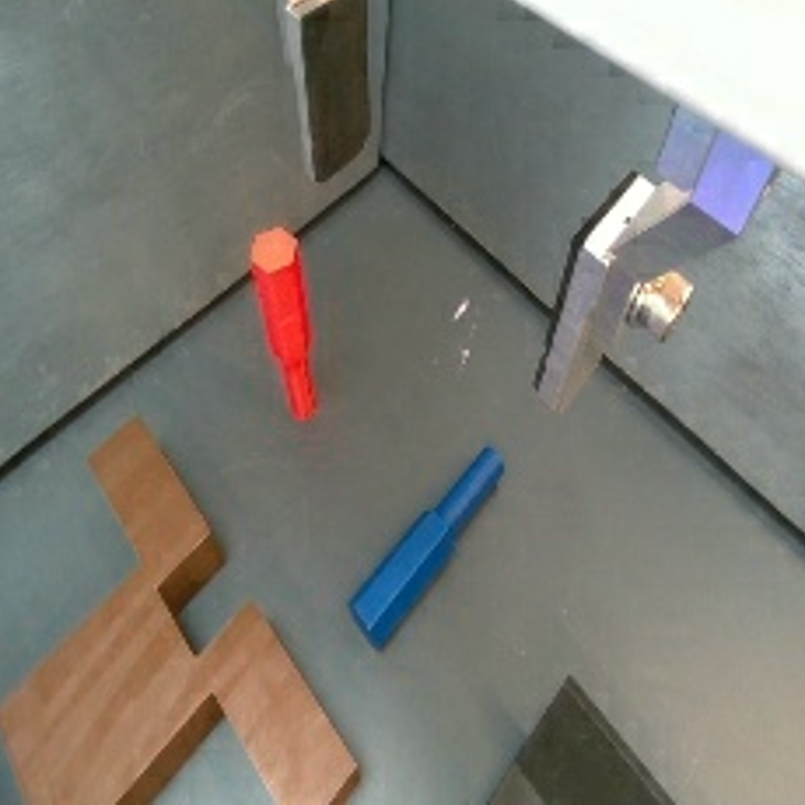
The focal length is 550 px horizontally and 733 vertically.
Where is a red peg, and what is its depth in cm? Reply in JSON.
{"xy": [278, 267], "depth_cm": 25.2}
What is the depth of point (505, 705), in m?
0.259
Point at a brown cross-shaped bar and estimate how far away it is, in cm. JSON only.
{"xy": [124, 701], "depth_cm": 23.0}
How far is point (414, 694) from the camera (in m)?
0.261
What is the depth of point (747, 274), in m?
0.305
